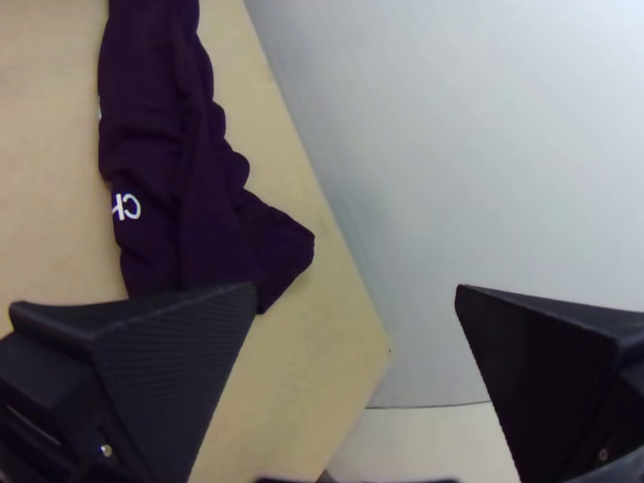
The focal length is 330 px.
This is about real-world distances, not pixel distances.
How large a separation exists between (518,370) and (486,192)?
575mm

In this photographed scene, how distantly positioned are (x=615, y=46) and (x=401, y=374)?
2.992 feet

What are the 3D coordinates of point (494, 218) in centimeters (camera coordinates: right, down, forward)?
(32.8, -4.0, 57.4)

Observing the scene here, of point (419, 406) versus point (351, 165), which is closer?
point (351, 165)

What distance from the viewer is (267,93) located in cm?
55.6

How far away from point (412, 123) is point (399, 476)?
4.158 feet

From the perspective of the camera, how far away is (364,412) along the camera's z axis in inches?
38.54

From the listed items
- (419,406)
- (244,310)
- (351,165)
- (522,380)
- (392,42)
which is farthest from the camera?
(419,406)

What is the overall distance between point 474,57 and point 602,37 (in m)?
0.26

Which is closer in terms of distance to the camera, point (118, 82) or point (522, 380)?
point (522, 380)

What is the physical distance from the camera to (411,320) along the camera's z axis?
75.4 centimetres

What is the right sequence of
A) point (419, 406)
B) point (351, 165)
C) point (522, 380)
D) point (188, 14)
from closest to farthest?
1. point (522, 380)
2. point (188, 14)
3. point (351, 165)
4. point (419, 406)

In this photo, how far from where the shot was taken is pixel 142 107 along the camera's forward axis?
0.31 metres

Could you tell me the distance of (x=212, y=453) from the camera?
1.017 ft

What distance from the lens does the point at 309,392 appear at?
0.45 metres

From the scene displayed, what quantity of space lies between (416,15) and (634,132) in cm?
47.4

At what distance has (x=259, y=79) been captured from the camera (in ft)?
1.78

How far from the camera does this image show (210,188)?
0.35m

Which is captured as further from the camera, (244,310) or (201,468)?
(201,468)

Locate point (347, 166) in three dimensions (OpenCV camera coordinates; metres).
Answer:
(0.054, -0.161, 0.697)

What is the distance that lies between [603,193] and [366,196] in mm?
491

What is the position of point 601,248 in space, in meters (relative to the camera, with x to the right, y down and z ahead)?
(0.532, 0.029, 0.472)

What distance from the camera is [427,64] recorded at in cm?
53.1
